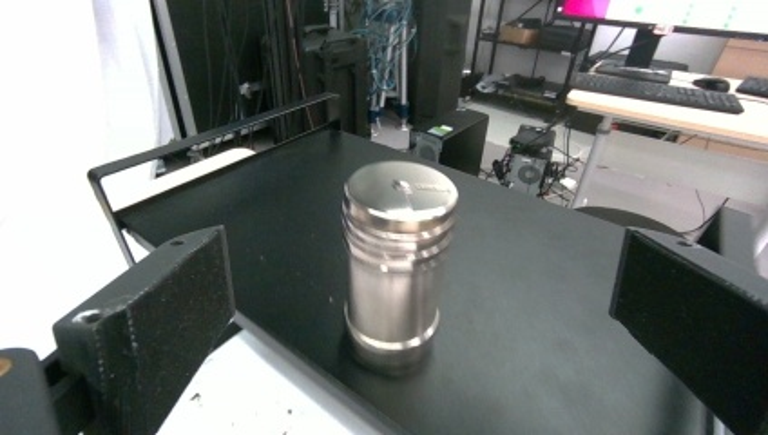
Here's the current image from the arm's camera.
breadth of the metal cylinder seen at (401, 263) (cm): 3.4
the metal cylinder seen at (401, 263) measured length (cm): 8.9
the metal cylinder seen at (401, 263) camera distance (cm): 13.6
